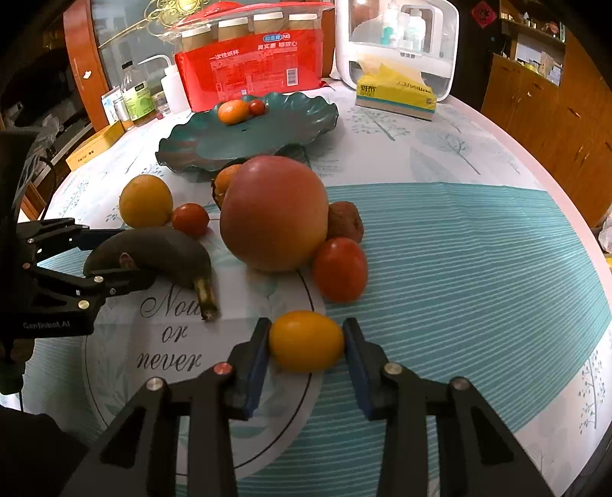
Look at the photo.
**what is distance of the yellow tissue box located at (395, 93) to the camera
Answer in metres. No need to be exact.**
0.28 m

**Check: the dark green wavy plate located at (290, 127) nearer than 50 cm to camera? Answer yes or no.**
Yes

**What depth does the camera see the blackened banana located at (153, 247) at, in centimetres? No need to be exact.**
14 cm

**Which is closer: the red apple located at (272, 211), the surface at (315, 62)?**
The red apple located at (272, 211)

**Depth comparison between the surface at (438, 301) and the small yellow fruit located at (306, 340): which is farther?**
The surface at (438, 301)

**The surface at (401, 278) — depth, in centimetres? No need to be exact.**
15 cm

